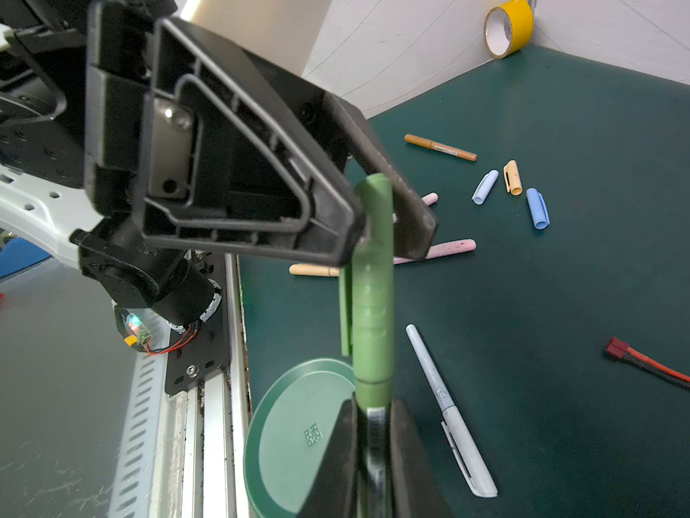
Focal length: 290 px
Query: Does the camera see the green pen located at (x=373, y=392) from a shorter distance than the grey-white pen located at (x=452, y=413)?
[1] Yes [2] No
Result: 1
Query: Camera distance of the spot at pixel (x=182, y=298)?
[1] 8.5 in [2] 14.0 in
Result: 2
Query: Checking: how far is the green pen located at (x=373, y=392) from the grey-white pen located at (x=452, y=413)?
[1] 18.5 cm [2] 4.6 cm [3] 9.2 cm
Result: 1
